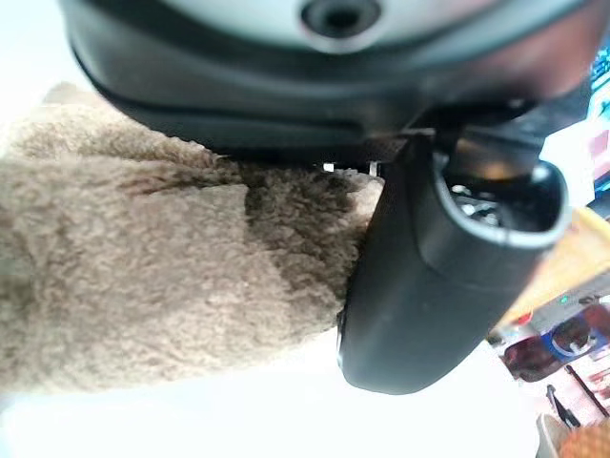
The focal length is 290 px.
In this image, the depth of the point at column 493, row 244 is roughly 6.0 cm.
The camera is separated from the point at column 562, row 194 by 6.9 cm.
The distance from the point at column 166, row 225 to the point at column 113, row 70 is 4.0 cm.
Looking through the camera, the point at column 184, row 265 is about 7.8 cm away.
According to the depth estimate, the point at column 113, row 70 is 4.5 cm from the camera.
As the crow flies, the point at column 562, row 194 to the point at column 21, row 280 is 14.0 cm.
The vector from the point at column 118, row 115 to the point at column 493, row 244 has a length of 10.0 cm.
